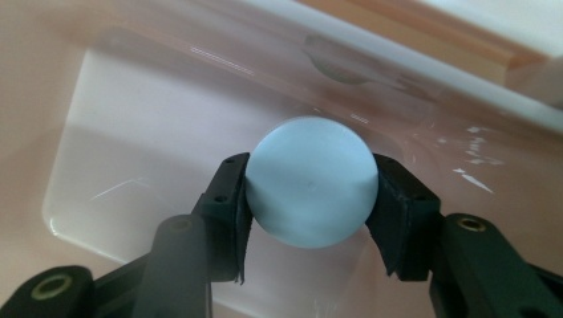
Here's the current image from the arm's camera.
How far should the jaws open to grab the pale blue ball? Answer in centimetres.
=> Roughly 4.0cm
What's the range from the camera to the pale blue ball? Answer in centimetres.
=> Roughly 8.7cm
